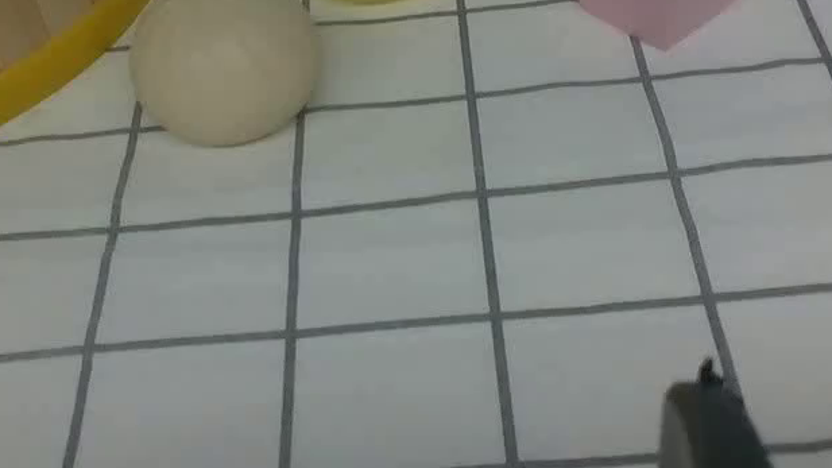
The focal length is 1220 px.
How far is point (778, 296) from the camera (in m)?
0.276
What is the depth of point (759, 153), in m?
0.309
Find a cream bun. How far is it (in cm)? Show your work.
Position in the image: (225, 60)
Opposite edges: (131, 72), (318, 44)
Size in pixels = √((318 − 131)² + (72 − 44)²) = 189 px
Real size ≈ 5.2 cm
Distance from the camera = focal length × real size / size in pixels = 1220 × 5.2 / 189 = 33.6 cm
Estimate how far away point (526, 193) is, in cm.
30.8
